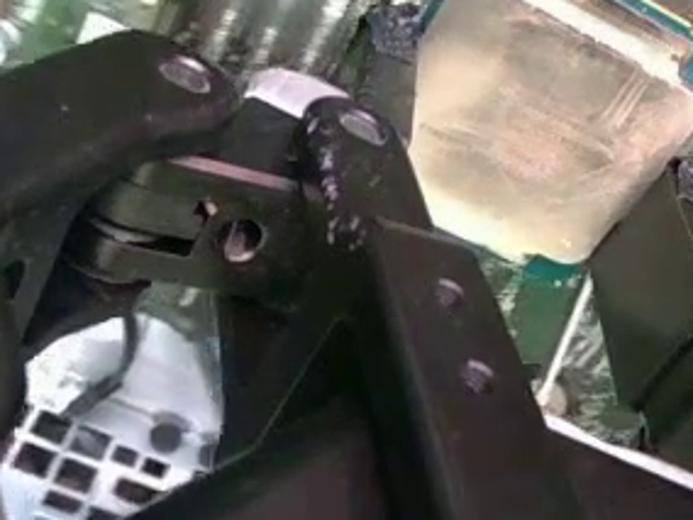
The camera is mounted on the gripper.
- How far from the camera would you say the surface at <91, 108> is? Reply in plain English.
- About 9.4 centimetres.
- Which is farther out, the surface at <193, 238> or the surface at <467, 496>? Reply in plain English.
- The more distant is the surface at <193, 238>.
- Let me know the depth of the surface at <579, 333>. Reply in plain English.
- Roughly 27.0 centimetres from the viewpoint.
